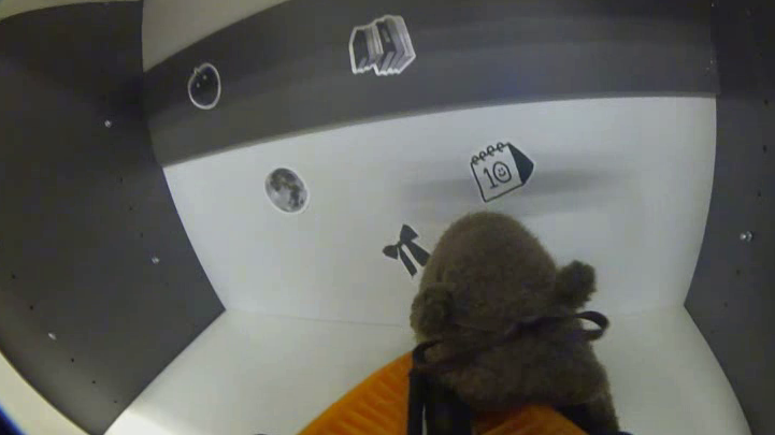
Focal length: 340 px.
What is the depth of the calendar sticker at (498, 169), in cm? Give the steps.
Physical span ≈ 4.0 cm
Opposite edges: (475, 181), (526, 155)
Span in the image = sqrt((526 - 475)^2 + (181 - 155)^2) = 57 px
Distance from the camera = focal length * physical span / span in the image = 340 * 4.0 / 57 = 23.9 cm
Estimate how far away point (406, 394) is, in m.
0.10
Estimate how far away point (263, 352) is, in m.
0.28
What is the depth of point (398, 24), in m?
0.19
